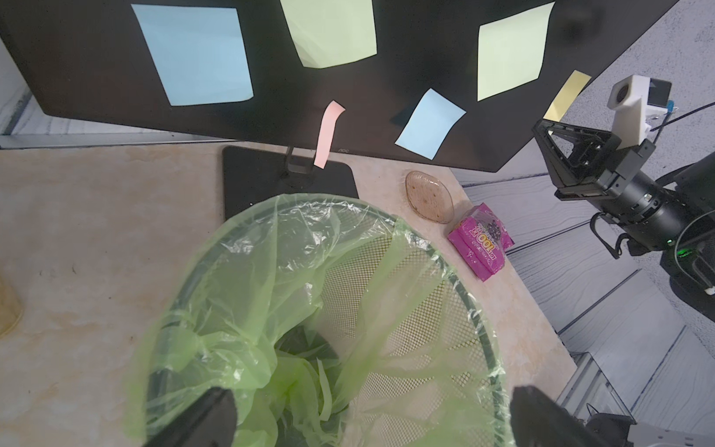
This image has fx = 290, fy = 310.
<question>I want to know how far the spot at pixel (99, 364) is from the camera.
[1] 22.0 inches
[2] 4.1 inches
[3] 12.6 inches
[4] 7.2 inches</question>
<answer>[3] 12.6 inches</answer>
<question>Using depth, how far is the spot at pixel (202, 7) from the spot at pixel (549, 440)?
[1] 43.5 inches
[2] 18.5 inches
[3] 28.4 inches
[4] 12.1 inches</question>
<answer>[4] 12.1 inches</answer>
<question>How far is the spot at pixel (270, 231) from where the picture was taken?
[1] 5.1 inches
[2] 3.2 inches
[3] 2.0 inches
[4] 8.1 inches</question>
<answer>[4] 8.1 inches</answer>
<question>From where this photo was taken, how far away is the spot at pixel (202, 7)?
[1] 12.5 inches
[2] 8.9 inches
[3] 17.6 inches</question>
<answer>[2] 8.9 inches</answer>
<question>Give the depth of the spot at pixel (188, 33) relative to the camera.
[1] 39.4 inches
[2] 19.3 inches
[3] 9.4 inches</question>
<answer>[3] 9.4 inches</answer>
